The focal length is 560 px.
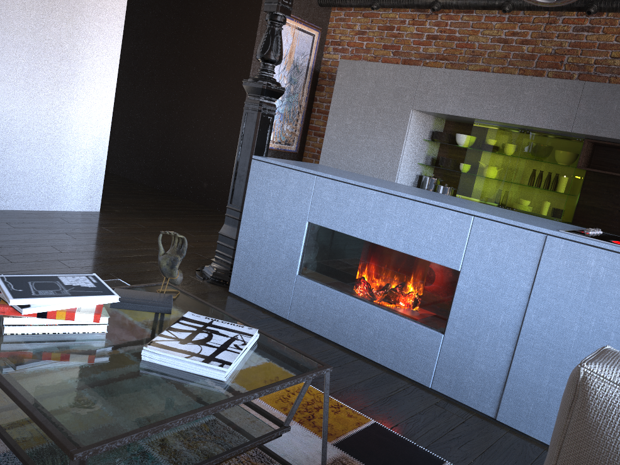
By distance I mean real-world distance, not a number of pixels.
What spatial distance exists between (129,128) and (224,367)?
6.45 meters

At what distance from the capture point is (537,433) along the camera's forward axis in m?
2.24

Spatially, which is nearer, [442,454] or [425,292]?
[442,454]

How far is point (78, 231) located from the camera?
410 cm

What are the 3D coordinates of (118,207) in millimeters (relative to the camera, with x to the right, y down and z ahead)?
(-1811, -238, 5275)

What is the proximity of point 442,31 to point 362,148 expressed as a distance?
1491 millimetres

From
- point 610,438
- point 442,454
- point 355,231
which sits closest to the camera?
point 610,438

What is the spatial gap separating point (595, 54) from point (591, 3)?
0.45 metres

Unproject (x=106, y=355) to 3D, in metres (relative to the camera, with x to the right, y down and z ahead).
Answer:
(-0.50, 0.30, 1.36)

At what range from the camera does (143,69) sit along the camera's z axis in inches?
276

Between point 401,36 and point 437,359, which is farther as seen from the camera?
point 401,36

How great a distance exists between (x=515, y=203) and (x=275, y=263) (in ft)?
8.87

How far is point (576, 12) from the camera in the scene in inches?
193

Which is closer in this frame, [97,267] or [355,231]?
[355,231]

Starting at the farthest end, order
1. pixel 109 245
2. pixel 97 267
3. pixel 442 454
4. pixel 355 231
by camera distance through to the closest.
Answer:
pixel 109 245
pixel 97 267
pixel 355 231
pixel 442 454

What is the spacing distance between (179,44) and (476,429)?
18.7 ft

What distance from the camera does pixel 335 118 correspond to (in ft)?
18.6

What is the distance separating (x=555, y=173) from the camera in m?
4.68

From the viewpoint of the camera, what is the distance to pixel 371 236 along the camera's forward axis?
8.90 ft

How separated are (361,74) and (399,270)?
331 centimetres

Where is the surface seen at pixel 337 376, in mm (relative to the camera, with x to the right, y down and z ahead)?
(121, 644, 2489)

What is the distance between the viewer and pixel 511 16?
526 cm

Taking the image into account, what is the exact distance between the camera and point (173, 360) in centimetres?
136
